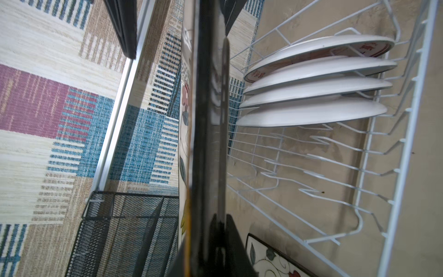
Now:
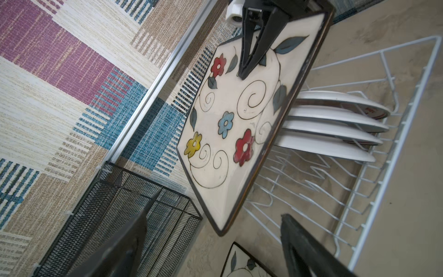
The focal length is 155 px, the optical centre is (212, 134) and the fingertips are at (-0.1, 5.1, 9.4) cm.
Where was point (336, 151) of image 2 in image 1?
[335, 113]
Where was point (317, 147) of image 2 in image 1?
[311, 115]
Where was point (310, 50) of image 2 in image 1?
out of view
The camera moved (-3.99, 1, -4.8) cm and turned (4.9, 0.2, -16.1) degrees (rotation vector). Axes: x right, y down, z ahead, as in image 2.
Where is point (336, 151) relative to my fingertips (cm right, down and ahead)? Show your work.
Match in image 1: (335, 113)
Lens distortion: small, but non-square pixels can throw off triangulation
Estimated depth ≈ 20.7 cm
Right of the camera = (x - centre x) * depth / focal length = (336 - 212) * 20.7 / 155 = 16.6 cm
Down from the camera = (y - centre y) * depth / focal length = (151 - 134) * 20.7 / 155 = 2.3 cm
Offset = (right, down, depth) - fingertips = (16.6, 2.3, 20.7) - (-0.1, 5.1, 9.4) = (16.7, -2.8, 11.3) cm
Would the fingertips close on that exact spot? no
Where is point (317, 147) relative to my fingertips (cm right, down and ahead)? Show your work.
Match in image 1: (311, 115)
Lens distortion: small, but non-square pixels can throw off triangulation
Estimated depth ≈ 21.3 cm
Right of the camera = (x - centre x) * depth / focal length = (317 - 212) * 21.3 / 155 = 14.4 cm
Down from the camera = (y - centre y) * depth / focal length = (147 - 134) * 21.3 / 155 = 1.8 cm
Offset = (right, down, depth) - fingertips = (14.4, 1.8, 21.3) - (-0.1, 5.1, 9.4) = (14.5, -3.3, 11.9) cm
Would the fingertips close on that exact spot? no
